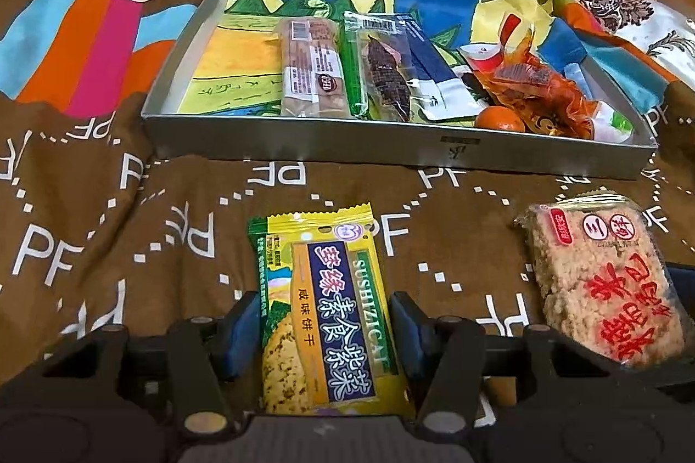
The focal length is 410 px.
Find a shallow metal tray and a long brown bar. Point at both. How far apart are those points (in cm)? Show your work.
Shallow metal tray: at (377, 150), depth ≈ 22.7 cm
Long brown bar: at (312, 67), depth ≈ 25.2 cm
Gap across the image ≈ 6.9 cm
Depth gap = 25.2 - 22.7 = 2.5 cm
Total distance = sqrt(gap across the image^2 + depth gap^2) = sqrt(6.9^2 + 2.5^2) = 7.3 cm
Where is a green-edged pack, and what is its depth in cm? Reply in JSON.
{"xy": [380, 69], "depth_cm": 27.5}
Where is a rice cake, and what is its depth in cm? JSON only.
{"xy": [607, 286], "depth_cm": 15.3}
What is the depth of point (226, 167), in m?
0.22
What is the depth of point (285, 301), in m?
0.14
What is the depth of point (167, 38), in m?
0.28
